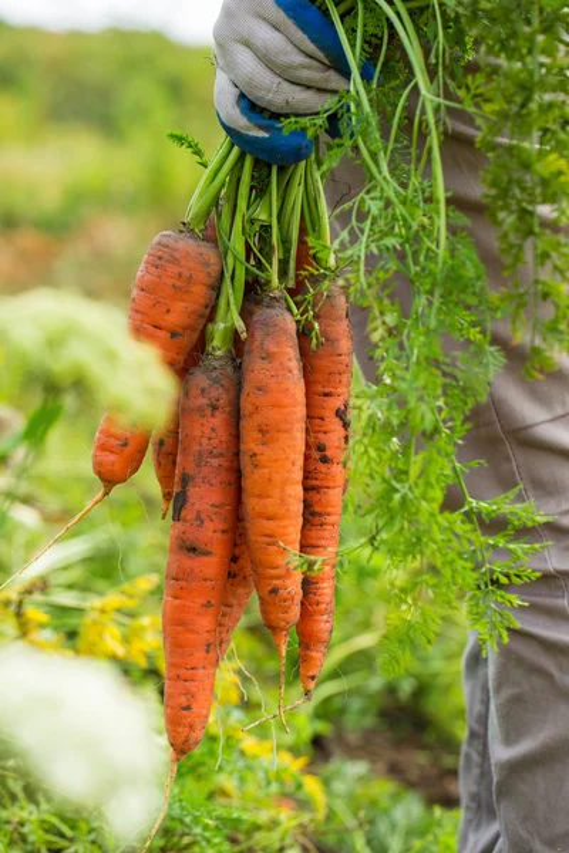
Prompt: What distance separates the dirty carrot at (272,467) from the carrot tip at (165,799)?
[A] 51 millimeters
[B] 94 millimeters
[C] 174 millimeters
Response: C

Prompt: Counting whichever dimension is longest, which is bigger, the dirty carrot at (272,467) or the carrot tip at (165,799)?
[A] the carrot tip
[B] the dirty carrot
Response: B

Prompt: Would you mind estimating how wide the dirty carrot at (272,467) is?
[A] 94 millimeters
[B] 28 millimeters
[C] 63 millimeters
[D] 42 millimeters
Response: B

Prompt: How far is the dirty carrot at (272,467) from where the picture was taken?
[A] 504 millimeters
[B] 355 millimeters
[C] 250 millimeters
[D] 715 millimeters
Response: D

